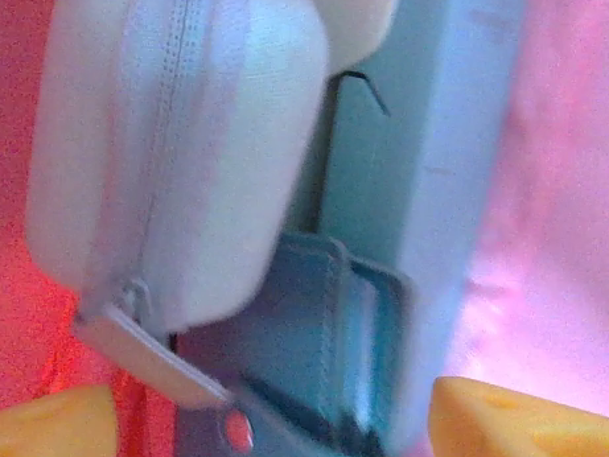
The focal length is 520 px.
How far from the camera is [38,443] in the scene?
0.222 ft

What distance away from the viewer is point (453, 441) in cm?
8.7

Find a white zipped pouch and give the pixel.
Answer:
(172,131)

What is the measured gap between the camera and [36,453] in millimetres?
66

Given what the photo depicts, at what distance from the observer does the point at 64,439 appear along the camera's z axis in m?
0.073

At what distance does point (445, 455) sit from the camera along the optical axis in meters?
0.091

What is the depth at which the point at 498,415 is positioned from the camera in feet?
0.257

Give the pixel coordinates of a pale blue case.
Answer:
[423,197]

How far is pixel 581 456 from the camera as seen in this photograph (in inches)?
2.99
